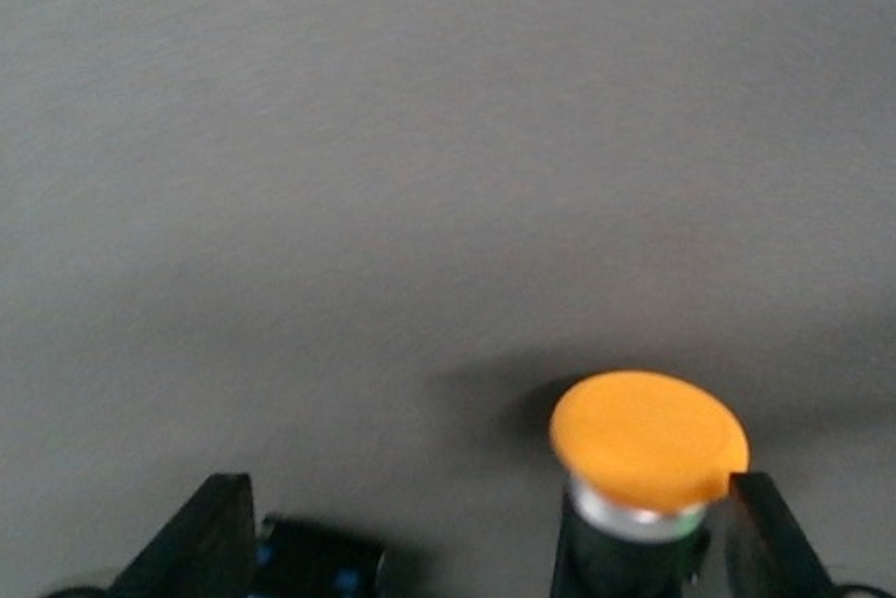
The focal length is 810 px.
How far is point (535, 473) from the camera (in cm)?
20.0
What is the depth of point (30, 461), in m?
0.216
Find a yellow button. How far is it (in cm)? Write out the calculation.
Position in the image: (644, 438)
Opposite edges: (550, 427), (748, 455)
Span in the image = sqrt((748 - 550)**2 + (455 - 427)**2) = 200 px
True span ~ 4.0 cm
Depth = focal length * true span / span in the image = 810 * 4.0 / 200 = 16.2 cm
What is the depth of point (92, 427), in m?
0.211
